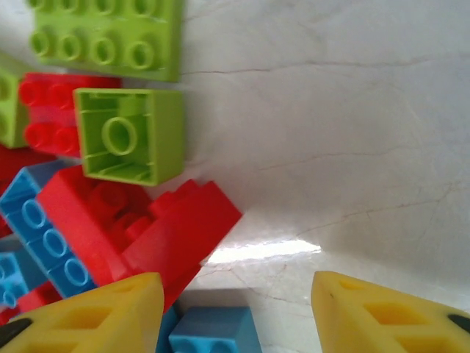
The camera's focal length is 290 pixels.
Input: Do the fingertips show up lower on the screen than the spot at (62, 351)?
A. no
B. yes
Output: A. no
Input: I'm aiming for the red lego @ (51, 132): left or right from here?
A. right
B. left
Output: B. left
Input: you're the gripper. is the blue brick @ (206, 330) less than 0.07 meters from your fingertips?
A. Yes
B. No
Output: A. Yes
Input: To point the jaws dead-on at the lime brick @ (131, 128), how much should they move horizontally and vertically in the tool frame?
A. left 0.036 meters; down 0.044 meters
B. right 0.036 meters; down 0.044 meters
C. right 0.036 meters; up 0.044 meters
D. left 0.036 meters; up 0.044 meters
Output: D. left 0.036 meters; up 0.044 meters
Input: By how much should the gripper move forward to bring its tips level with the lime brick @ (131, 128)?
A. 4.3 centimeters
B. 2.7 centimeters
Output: B. 2.7 centimeters
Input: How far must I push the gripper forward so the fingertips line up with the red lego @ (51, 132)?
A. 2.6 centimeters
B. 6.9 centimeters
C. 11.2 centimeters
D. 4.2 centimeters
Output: D. 4.2 centimeters
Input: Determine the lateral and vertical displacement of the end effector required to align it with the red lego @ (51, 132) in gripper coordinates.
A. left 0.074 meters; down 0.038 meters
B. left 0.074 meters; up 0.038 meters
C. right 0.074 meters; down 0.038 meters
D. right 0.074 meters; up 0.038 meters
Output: B. left 0.074 meters; up 0.038 meters
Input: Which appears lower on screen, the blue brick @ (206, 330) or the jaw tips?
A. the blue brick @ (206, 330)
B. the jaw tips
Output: A. the blue brick @ (206, 330)
